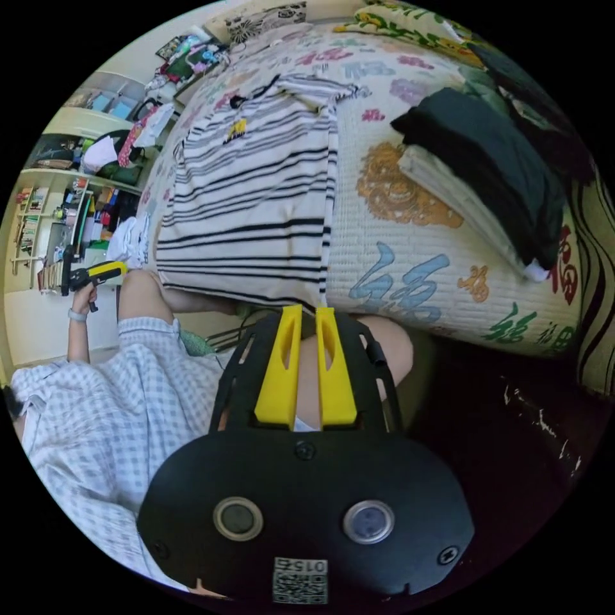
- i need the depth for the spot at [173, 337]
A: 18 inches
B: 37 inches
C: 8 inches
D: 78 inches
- A
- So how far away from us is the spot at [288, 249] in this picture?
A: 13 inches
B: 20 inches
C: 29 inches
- A
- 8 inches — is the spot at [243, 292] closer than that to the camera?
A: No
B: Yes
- A
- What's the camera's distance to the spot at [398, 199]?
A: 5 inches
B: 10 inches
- B
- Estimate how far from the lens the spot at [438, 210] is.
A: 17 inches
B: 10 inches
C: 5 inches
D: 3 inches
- B
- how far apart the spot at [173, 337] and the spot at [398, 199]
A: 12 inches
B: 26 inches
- B
